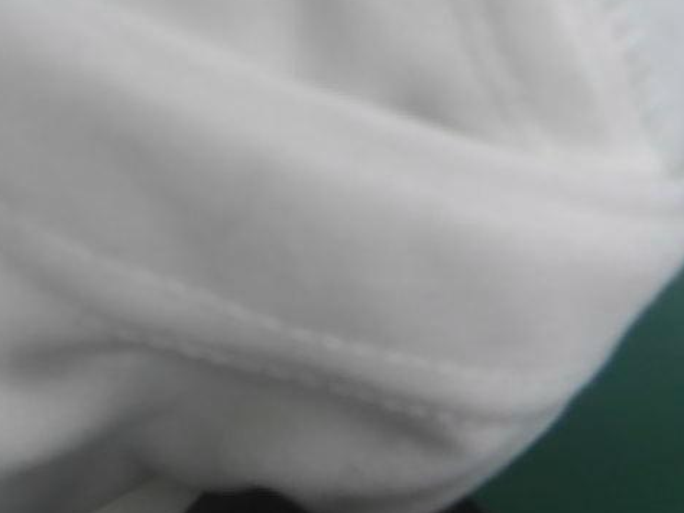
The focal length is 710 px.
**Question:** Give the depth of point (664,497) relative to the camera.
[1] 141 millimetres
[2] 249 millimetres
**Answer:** 1

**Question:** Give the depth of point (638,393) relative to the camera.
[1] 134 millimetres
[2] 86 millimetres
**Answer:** 1

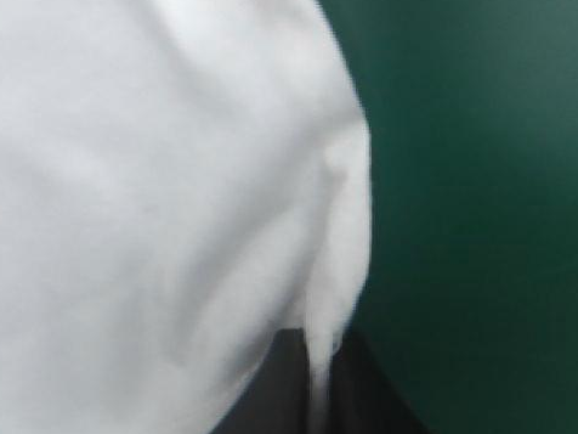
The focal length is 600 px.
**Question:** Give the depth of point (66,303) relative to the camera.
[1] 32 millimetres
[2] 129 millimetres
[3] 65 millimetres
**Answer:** 2

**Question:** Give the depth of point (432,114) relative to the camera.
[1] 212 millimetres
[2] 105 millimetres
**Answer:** 2

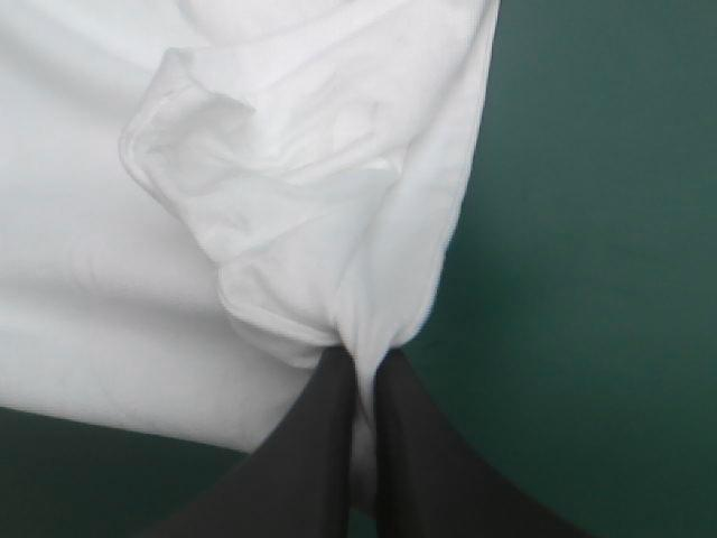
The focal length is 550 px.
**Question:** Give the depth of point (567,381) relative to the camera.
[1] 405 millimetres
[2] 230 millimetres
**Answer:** 2

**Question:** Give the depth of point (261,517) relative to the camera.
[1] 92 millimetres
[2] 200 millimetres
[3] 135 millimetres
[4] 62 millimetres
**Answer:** 4

